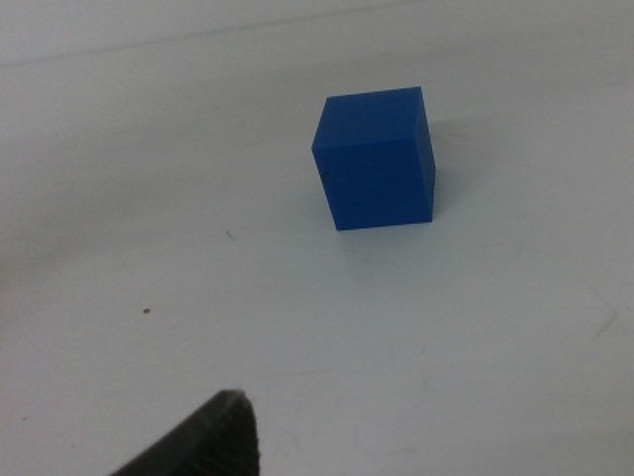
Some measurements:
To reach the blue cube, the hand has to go left.
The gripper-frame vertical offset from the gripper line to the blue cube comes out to 0.002 m up.
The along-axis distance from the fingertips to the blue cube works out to 0.230 m.
